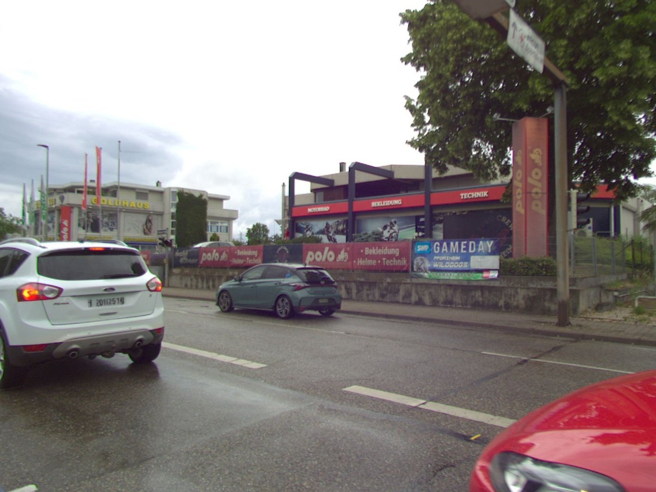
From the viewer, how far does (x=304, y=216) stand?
137 feet

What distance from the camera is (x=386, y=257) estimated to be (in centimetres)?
1585

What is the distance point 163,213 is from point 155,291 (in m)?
71.8

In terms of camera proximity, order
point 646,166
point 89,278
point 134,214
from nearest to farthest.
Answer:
point 89,278
point 646,166
point 134,214

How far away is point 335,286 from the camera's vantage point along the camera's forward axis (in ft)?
38.6

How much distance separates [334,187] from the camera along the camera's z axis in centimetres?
4715

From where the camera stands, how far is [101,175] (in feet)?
111

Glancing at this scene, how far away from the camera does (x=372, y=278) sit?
16.1 metres

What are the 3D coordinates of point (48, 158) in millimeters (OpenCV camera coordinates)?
(-22006, -6716, 38031)

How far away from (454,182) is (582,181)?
895 inches

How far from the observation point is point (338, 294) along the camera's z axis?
38.7 feet

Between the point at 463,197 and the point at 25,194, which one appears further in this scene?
the point at 25,194

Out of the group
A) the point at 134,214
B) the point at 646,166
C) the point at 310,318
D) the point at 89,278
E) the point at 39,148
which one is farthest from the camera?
the point at 134,214

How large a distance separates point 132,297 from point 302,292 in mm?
6009

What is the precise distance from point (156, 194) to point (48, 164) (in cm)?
3649

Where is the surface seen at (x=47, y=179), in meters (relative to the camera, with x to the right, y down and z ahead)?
(-21.96, -5.03, 37.87)

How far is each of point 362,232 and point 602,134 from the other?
73.6ft

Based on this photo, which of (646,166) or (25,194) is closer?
(646,166)

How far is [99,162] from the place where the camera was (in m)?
33.8

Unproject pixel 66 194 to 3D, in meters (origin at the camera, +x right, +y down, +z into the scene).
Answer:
(-39.33, -7.61, 72.56)

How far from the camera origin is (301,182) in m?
44.1

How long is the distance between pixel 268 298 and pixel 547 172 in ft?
29.3

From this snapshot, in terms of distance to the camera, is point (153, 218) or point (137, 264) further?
point (153, 218)
